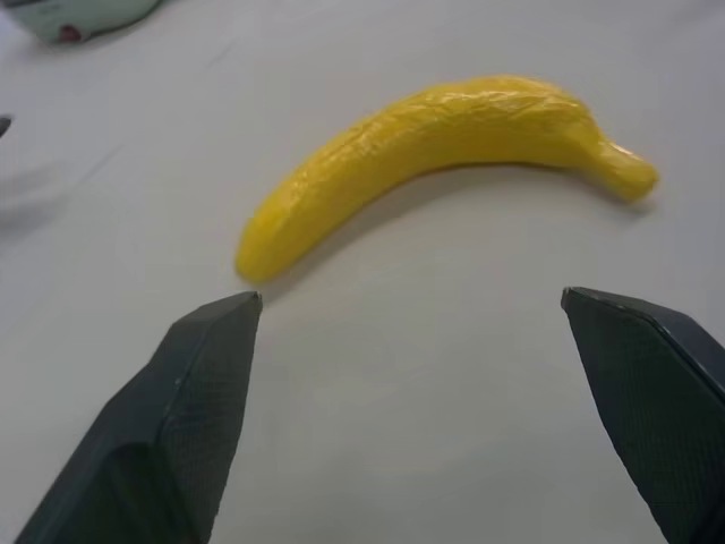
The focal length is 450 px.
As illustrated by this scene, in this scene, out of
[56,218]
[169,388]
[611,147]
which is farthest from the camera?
[56,218]

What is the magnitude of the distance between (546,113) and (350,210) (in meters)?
0.09

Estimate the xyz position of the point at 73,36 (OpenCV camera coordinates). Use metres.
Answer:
(-0.299, -0.246, 0.458)

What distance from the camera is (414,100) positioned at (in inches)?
7.35

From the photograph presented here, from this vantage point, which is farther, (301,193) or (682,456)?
(301,193)

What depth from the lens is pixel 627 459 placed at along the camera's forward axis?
0.08 meters

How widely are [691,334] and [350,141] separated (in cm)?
14.5

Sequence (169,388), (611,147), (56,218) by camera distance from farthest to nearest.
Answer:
1. (56,218)
2. (611,147)
3. (169,388)

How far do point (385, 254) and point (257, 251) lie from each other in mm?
52

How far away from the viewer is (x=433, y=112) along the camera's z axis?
182mm

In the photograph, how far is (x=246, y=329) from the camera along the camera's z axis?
9.3 centimetres

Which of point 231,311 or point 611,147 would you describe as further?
point 611,147

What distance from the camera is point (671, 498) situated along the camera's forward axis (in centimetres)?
6.6

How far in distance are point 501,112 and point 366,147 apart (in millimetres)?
56

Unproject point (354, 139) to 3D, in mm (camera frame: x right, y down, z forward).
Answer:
(-3, -56, 186)

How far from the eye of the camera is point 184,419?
2.40 inches

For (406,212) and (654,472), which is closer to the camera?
(654,472)

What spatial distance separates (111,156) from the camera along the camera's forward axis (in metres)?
0.30

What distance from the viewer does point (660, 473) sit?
6.9 cm

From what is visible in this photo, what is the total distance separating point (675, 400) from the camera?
0.07 metres

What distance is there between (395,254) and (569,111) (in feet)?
0.29

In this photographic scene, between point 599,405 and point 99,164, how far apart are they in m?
0.32

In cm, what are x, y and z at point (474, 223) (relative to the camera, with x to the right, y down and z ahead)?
(4.7, -2.1, 18.6)
